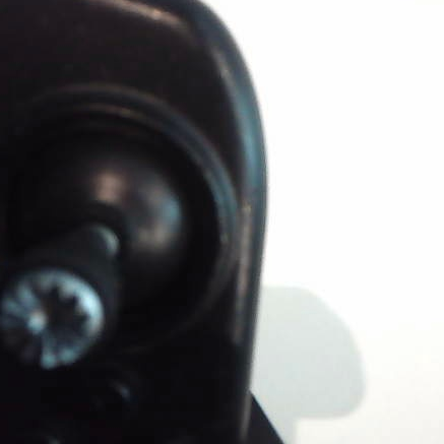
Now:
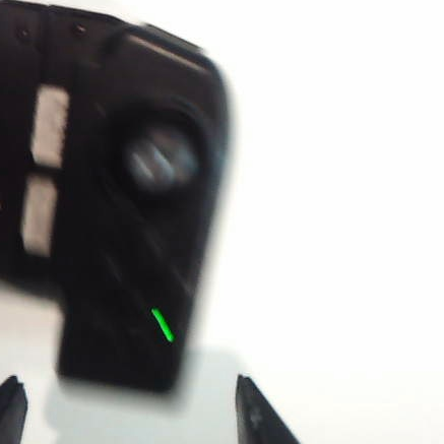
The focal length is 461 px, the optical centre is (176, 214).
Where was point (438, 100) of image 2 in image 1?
out of view
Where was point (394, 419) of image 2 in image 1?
out of view
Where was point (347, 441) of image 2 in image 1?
out of view
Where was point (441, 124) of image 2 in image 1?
out of view
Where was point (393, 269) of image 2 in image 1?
out of view
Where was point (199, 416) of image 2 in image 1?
out of view
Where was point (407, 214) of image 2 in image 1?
out of view
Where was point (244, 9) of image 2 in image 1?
out of view
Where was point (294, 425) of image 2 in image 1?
out of view
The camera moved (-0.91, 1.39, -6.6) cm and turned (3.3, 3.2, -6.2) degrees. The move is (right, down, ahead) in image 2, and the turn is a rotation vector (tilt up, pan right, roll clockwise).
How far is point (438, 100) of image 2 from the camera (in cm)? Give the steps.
Same point in image 1: out of view, so can't triangulate
Depth by eye ≈ 15.3 cm
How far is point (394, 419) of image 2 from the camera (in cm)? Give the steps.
Same point in image 1: out of view, so can't triangulate
Depth by eye ≈ 19.1 cm
